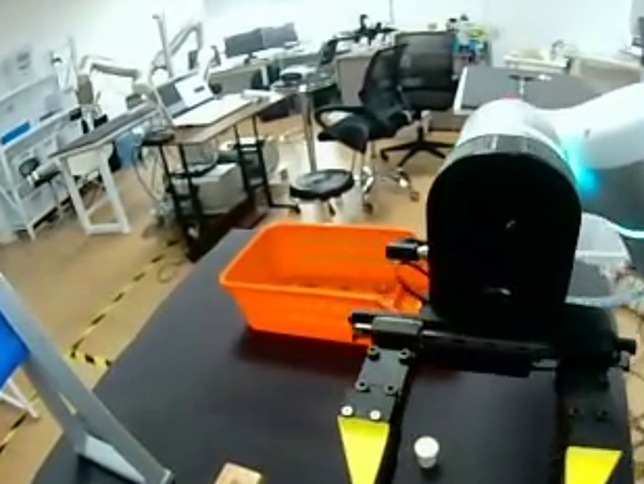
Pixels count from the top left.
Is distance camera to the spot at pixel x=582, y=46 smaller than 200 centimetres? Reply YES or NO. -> NO
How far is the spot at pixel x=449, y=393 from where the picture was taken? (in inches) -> 18 inches
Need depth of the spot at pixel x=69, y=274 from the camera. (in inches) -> 109 inches
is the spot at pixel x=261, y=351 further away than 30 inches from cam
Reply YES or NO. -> NO
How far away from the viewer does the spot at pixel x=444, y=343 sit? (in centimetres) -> 19 centimetres
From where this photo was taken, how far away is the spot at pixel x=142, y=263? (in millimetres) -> 2585 millimetres
